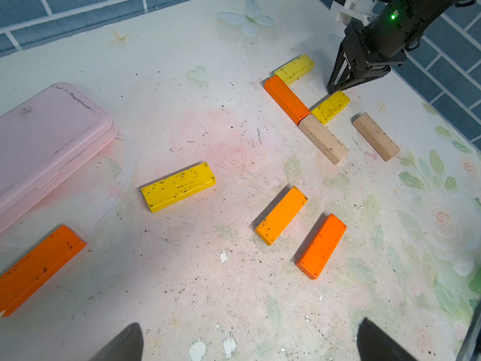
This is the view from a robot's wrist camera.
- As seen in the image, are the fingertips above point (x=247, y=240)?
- No.
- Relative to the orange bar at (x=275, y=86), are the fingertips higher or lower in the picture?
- The fingertips are lower in the picture.
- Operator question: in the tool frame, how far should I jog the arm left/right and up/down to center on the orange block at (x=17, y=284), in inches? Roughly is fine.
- Move the gripper 9 in to the left and 3 in down.
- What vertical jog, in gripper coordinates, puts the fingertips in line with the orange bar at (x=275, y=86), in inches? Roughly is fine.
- The up/down offset of the orange bar at (x=275, y=86) from the tool axis, in the tool frame, is 3 in up.
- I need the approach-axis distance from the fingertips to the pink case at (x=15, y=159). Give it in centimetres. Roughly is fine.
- Approx. 17 cm.
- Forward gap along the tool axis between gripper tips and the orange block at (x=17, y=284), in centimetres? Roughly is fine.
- That'd be 9 cm.
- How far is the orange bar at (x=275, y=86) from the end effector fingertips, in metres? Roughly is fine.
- roughly 0.35 m
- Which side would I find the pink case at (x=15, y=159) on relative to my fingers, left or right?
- Hmm, left.
